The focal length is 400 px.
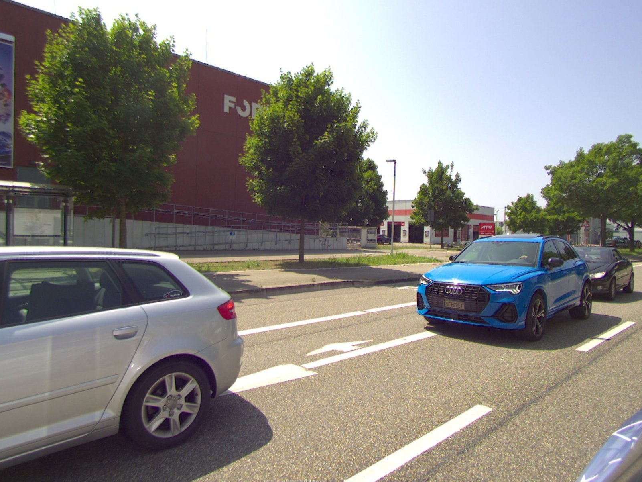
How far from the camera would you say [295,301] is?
9.50m

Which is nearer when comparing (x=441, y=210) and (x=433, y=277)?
(x=433, y=277)

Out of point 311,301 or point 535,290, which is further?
point 311,301

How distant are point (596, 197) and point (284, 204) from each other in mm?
34540

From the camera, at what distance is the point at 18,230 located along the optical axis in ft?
36.0

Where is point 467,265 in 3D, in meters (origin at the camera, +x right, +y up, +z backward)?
(2.47, -0.39, -6.84)

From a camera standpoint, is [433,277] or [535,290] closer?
[535,290]

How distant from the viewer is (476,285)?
20.1 ft

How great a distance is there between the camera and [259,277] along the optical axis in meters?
12.3

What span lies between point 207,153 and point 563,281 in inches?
942

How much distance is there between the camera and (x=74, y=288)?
310 cm

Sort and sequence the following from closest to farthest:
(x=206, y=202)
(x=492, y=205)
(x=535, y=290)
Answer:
(x=535, y=290)
(x=206, y=202)
(x=492, y=205)

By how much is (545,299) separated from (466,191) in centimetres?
3589

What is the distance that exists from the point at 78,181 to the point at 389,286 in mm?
10033

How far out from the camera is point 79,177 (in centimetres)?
1058

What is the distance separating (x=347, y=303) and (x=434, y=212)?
97.4 ft

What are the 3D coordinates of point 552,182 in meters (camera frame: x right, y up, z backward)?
(23.58, 5.70, -41.58)

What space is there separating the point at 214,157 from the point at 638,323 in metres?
24.6

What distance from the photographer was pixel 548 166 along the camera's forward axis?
3857 cm

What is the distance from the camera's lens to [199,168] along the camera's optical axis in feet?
86.7

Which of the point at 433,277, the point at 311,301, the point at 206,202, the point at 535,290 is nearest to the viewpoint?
the point at 535,290

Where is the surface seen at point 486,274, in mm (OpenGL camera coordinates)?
(2514, -495, -6168)

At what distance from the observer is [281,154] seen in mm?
15793
